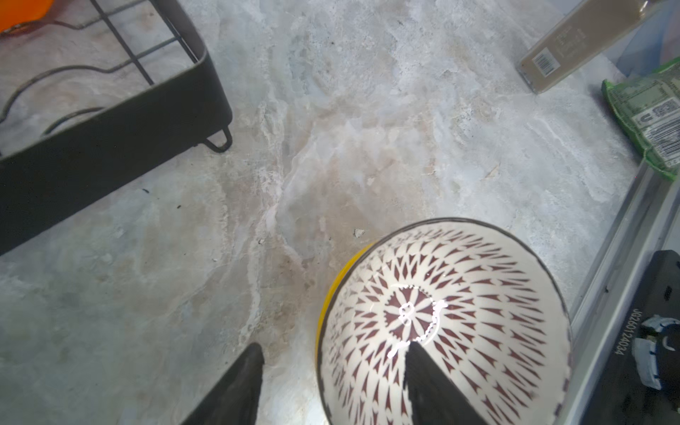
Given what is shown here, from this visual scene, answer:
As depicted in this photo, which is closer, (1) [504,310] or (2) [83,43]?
(1) [504,310]

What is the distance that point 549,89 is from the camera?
250 millimetres

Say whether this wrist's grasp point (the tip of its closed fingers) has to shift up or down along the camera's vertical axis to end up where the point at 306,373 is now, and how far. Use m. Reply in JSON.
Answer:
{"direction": "down", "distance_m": 0.050}

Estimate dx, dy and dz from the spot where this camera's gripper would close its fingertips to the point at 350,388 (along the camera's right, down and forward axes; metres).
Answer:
(0.009, 0.029, 0.025)

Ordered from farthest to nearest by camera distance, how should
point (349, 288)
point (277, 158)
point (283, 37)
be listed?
point (283, 37), point (277, 158), point (349, 288)

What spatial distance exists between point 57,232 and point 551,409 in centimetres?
29.1

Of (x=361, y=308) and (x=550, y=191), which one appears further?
(x=550, y=191)

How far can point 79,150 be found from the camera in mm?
108

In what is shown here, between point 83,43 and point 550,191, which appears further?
point 550,191

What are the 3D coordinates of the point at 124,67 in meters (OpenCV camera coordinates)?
(-0.156, -0.104, 0.176)

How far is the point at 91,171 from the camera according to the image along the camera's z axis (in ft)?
0.393

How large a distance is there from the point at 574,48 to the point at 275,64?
0.270 m

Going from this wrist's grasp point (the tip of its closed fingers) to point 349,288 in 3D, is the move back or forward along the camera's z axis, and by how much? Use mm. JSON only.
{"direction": "forward", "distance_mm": 20}

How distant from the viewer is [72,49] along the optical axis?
0.561 ft

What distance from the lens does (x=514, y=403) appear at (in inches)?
4.65

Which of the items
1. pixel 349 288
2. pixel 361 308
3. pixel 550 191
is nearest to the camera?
pixel 349 288

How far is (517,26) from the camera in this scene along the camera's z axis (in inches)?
10.73

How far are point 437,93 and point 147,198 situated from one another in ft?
0.860

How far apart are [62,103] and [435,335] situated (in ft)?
0.949

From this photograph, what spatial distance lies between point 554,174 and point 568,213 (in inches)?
1.54

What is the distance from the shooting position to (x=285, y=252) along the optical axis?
17.8cm

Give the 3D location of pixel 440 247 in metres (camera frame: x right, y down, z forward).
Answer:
(0.059, 0.016, 0.132)

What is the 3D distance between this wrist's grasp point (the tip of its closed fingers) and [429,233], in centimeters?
6.7

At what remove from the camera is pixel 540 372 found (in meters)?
0.114

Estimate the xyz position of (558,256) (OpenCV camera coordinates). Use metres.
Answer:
(0.210, 0.034, 0.223)

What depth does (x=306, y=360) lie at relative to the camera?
166 mm

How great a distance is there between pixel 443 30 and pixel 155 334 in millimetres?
357
